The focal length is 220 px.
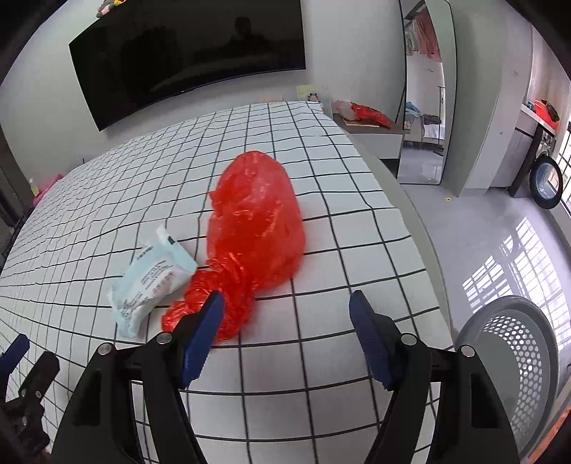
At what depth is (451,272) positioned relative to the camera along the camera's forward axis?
3.015ft

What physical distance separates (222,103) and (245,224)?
1.307 metres

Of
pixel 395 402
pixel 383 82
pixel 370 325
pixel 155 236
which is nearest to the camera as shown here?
pixel 395 402

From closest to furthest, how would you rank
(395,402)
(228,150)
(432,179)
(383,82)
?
(395,402) < (228,150) < (383,82) < (432,179)

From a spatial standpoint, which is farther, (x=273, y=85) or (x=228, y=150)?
(x=273, y=85)

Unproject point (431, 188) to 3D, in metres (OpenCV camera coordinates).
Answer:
(1.059, -0.399, 1.310)

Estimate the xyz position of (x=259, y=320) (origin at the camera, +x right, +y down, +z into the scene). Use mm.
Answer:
(-21, 61, 166)

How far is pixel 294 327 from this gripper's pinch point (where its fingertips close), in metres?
0.042

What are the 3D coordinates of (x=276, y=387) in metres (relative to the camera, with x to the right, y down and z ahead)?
(-0.007, 0.103, 0.134)

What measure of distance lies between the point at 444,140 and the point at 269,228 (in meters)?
1.642

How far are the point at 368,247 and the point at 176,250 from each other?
0.581 feet

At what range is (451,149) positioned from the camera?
116.2 centimetres

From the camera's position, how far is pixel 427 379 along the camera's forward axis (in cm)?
4.9

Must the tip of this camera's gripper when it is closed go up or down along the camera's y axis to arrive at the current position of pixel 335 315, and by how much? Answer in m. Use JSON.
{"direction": "down", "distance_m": 0.020}

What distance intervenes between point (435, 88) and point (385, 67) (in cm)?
42.6

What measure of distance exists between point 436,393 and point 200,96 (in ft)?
4.862

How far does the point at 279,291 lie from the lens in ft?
0.591

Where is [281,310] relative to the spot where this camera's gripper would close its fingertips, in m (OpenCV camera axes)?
(-0.005, 0.017, 0.040)

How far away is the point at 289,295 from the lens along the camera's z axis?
6.97 inches

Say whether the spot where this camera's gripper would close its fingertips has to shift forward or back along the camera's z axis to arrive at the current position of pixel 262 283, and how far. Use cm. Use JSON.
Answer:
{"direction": "forward", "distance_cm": 2.7}

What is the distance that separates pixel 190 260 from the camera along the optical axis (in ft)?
0.570

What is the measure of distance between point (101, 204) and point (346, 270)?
433 millimetres

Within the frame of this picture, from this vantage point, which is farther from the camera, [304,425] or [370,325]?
[304,425]

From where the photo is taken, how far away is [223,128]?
1.325 feet

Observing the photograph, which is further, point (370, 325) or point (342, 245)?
point (342, 245)

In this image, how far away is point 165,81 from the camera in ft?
2.774

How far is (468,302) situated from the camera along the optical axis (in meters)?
0.805
